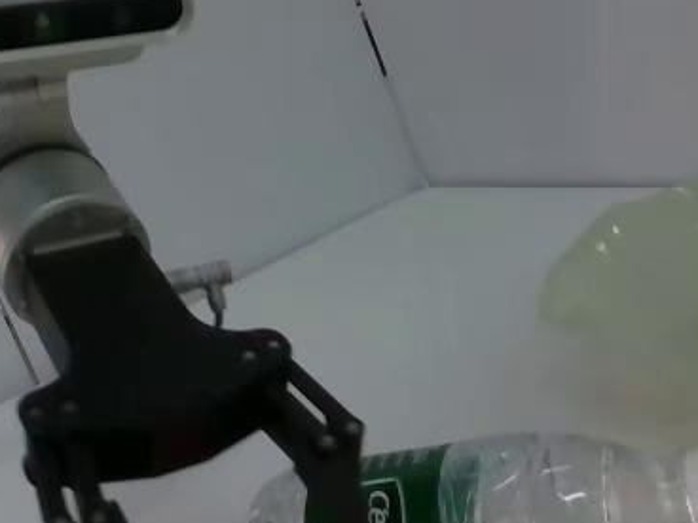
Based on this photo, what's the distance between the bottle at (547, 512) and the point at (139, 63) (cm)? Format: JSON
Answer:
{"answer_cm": 65.1}
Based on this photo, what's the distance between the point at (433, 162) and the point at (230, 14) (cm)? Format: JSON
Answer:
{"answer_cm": 22.8}
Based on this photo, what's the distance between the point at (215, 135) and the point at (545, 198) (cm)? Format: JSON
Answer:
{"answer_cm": 28.9}
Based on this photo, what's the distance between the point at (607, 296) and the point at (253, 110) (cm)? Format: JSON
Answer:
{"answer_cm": 50.2}
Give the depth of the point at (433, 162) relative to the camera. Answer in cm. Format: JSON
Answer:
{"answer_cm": 105.0}
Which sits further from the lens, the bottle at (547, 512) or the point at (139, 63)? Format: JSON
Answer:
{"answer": "point at (139, 63)"}
